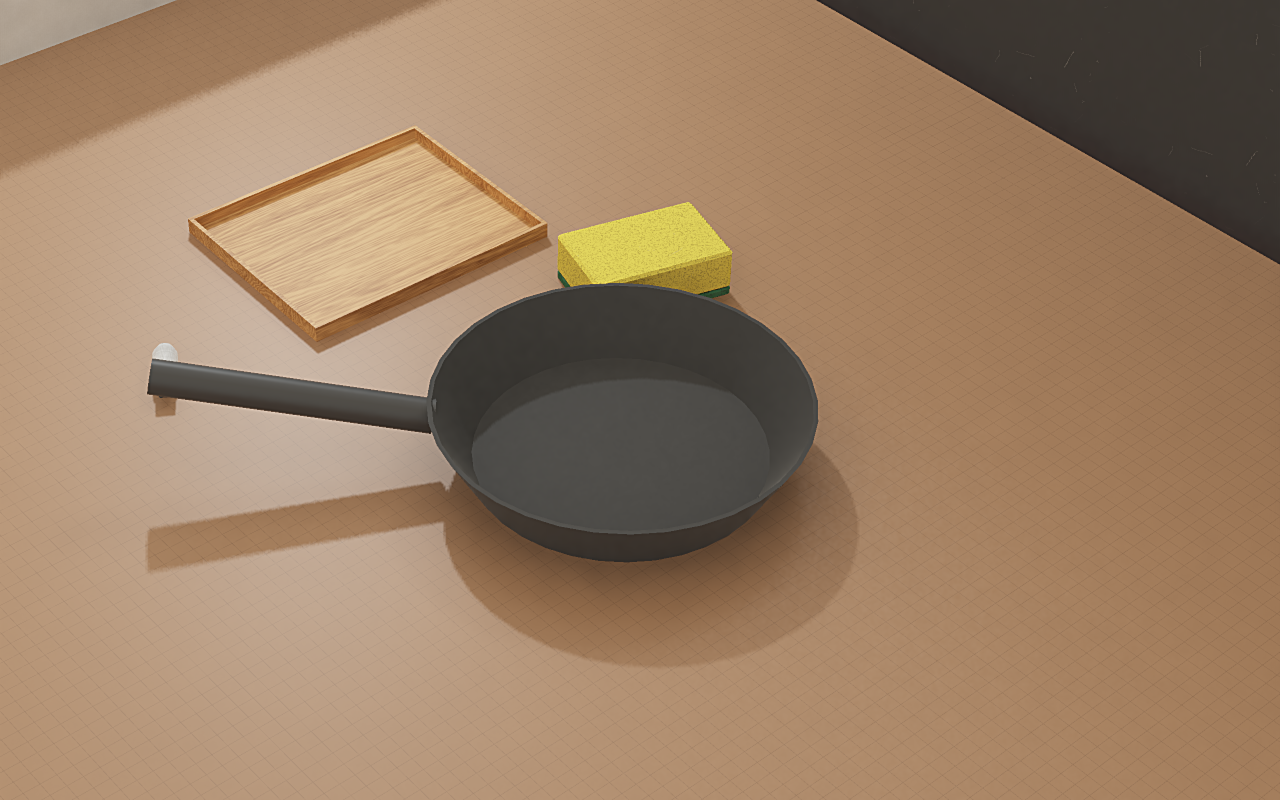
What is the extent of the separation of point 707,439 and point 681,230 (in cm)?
18.3

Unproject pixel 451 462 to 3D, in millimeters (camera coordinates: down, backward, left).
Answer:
(37, -1403, 112)

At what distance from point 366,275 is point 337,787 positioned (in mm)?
452

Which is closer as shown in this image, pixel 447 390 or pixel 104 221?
pixel 447 390

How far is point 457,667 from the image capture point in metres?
1.337

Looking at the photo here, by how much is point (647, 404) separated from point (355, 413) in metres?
0.194

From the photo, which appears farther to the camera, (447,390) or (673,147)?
(673,147)

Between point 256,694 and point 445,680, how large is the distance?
10.5 centimetres

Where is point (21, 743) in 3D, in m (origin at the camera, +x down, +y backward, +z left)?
(0.186, -1.283, 0.335)

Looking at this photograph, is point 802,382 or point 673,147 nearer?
point 802,382

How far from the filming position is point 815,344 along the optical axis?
1.574m

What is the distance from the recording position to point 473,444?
4.851ft

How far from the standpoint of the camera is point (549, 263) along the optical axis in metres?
1.634

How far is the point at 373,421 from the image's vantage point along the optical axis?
144.0cm

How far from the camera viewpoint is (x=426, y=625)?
136.2 centimetres

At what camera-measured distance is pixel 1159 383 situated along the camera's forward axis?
155.4 cm

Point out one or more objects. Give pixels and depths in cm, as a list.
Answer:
- tray (366, 231): 165.1 cm

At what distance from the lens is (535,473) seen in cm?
146.0
